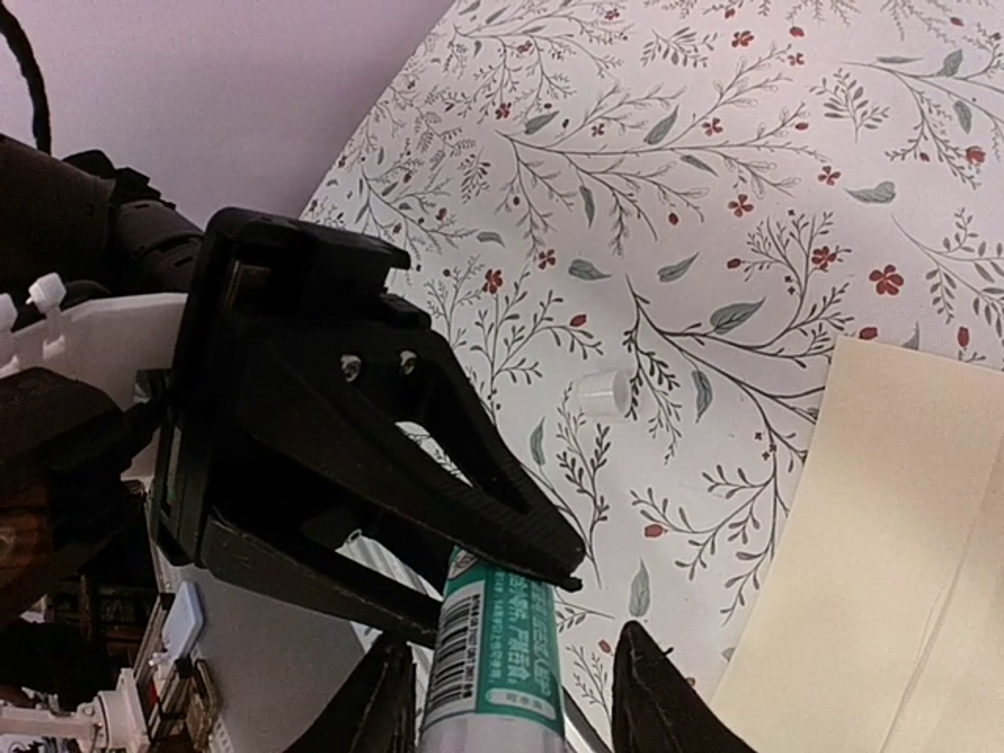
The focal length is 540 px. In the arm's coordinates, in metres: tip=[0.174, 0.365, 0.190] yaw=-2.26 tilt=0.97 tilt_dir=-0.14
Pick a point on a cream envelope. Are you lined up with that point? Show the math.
Cream envelope: at (852, 662)
Spot straight below the gripper: (511, 647)
Error right in the picture ≈ 0.053 m
Error up in the picture ≈ -0.048 m
Picture right, in the arm's axes = (cos(yaw), sin(yaw)) = (cos(-2.26), sin(-2.26)) = (-0.636, -0.772)
Picture up, in the arm's axes = (-sin(yaw), cos(yaw)) = (0.772, -0.636)
Move = error right · picture right + error up · picture up = 0.053 · (-0.636, -0.772) + (-0.048) · (0.772, -0.636) = (-0.071, -0.010) m
Goal = tip + move = (0.174, 0.365) + (-0.071, -0.010) = (0.103, 0.355) m
Length of the move = √((-0.071)² + (-0.010)²) = 0.072 m
Lined up (within 0.02 m)? 0.072 ≥ 0.02, so no
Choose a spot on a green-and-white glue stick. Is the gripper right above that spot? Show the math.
Green-and-white glue stick: at (493, 702)
Spot straight below the gripper: (511, 647)
Error right in the picture ≈ 0.015 m, ignoring height (the point only appears left of the landing spot because of the viewpoint)
Error up in the picture ≈ -0.004 m
Picture right, in the arm's axes = (cos(yaw), sin(yaw)) = (cos(-2.26), sin(-2.26)) = (-0.636, -0.772)
Picture up, in the arm's axes = (-sin(yaw), cos(yaw)) = (0.772, -0.636)
Move = error right · picture right + error up · picture up = 0.015 · (-0.636, -0.772) + (-0.004) · (0.772, -0.636) = (-0.013, -0.009) m
Goal = tip + move = (0.174, 0.365) + (-0.013, -0.009) = (0.161, 0.356) m
Length of the move = √((-0.013)² + (-0.009)²) = 0.016 m
Lined up (within 0.02 m)? 0.016 < 0.02, so yes
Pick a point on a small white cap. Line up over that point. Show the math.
Small white cap: at (604, 392)
Spot straight below the gripper: (511, 647)
Error right in the picture ≈ -0.058 m, ignoring height (the point only appears right of the landing spot because of the viewpoint)
Error up in the picture ≈ 0.100 m
Picture right, in the arm's axes = (cos(yaw), sin(yaw)) = (cos(-2.26), sin(-2.26)) = (-0.636, -0.772)
Picture up, in the arm's axes = (-sin(yaw), cos(yaw)) = (0.772, -0.636)
Move = error right · picture right + error up · picture up = -0.058 · (-0.636, -0.772) + 0.100 · (0.772, -0.636) = (0.114, -0.019) m
Goal = tip + move = (0.174, 0.365) + (0.114, -0.019) = (0.288, 0.346) m
Length of the move = √(0.114² + (-0.019)²) = 0.116 m
Lined up before the move (within 0.02 m)? 0.116 ≥ 0.02, so no
